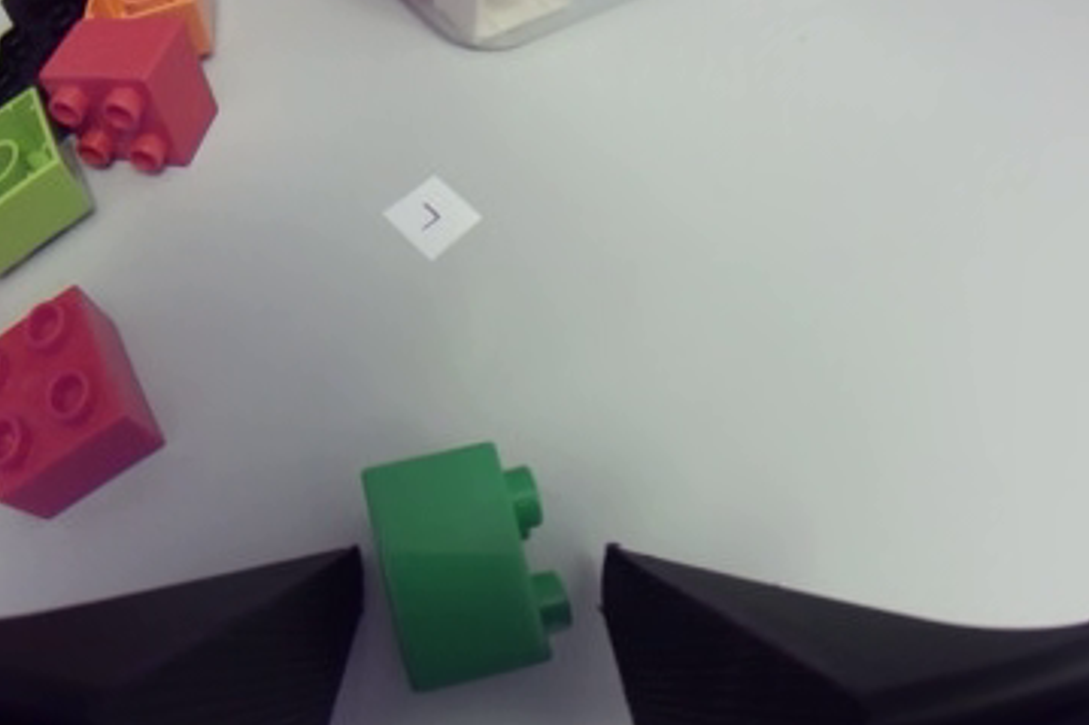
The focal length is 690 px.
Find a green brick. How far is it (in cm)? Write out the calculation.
Pixel: (453, 577)
Opposite edges: (440, 453), (495, 673)
Size in pixels = sqrt((495 - 440)**2 + (673 - 453)**2) = 227 px
Physical size ~ 3.1 cm
Depth = focal length * physical size / size in pixels = 690 * 3.1 / 227 = 9.4 cm
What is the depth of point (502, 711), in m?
0.111
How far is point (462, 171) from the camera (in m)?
0.149
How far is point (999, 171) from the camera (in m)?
0.164
